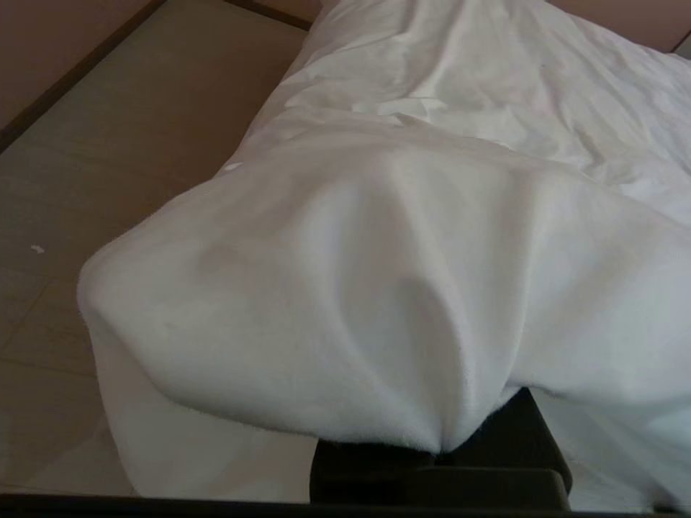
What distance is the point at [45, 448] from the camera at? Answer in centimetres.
It's roughly 80.3 cm from the lens.
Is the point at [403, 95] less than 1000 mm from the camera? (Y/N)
Y
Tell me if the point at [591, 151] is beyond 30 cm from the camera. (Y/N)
Y
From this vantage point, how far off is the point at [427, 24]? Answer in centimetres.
Approximately 91.6 cm.
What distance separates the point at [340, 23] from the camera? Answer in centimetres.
About 87.5 cm from the camera.
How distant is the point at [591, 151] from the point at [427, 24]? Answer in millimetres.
They're about 415 mm apart.
